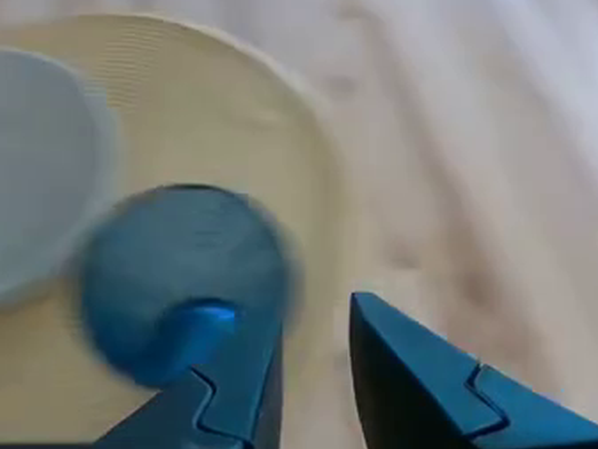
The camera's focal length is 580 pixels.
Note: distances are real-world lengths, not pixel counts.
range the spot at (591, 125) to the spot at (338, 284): 0.235 m.
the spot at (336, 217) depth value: 0.375 m.
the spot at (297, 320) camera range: 0.340 m.
